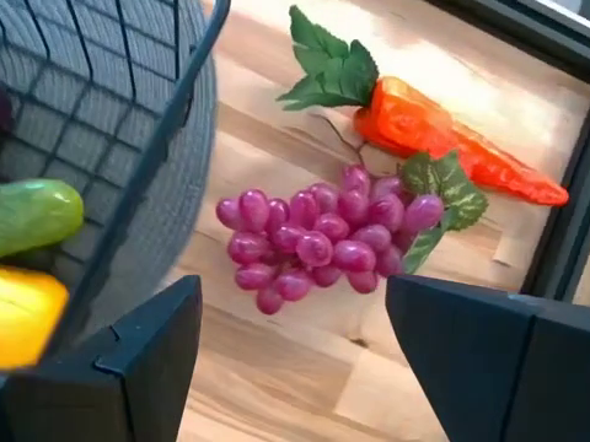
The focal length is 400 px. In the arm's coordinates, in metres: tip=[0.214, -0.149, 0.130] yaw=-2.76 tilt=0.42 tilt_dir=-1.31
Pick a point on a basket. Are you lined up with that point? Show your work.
Basket: at (97, 68)
Spot straight below the gripper: (267, 267)
Gap right in the picture ≈ -0.106 m
Gap up in the picture ≈ 0.123 m
Picture right, in the arm's axes = (cos(yaw), sin(yaw)) = (cos(-2.76), sin(-2.76)) = (-0.928, -0.372)
Picture up, in the arm's axes = (-sin(yaw), cos(yaw)) = (0.372, -0.928)
Move = gap right × picture right + gap up × picture up = -0.106 × (-0.928, -0.372) + 0.123 × (0.372, -0.928) = (0.144, -0.075) m
New position = tip + move = (0.214, -0.149) + (0.144, -0.075) = (0.358, -0.224) m
Length of the move = √(0.144² + (-0.075)²) = 0.162 m
Lined up (within 0.02 m)? 0.162 ≥ 0.02, so no
